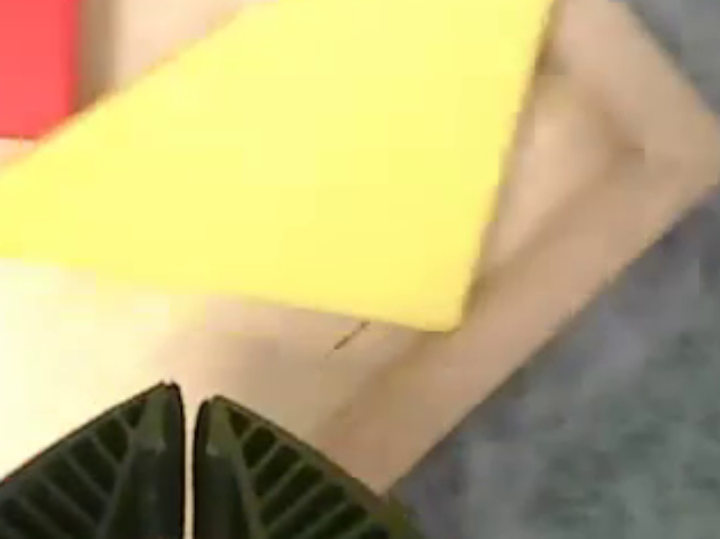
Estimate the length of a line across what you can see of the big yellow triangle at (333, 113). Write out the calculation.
Real size ≈ 5.1 cm
Opposite edges: (261, 4), (463, 309)
Apparent size = √((463 - 261)² + (309 - 4)²) = 366 px
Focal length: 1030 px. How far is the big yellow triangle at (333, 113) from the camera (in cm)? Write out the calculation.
Distance = focal length × real size / apparent size = 1030 × 5.1 / 366 = 14.4 cm
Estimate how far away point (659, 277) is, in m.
0.151
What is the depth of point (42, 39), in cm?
14.0
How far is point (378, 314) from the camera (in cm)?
14.6
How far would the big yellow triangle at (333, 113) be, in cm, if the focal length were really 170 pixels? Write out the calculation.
Distance = focal length × real size / apparent size = 170 × 5.1 / 366 = 2.4 cm
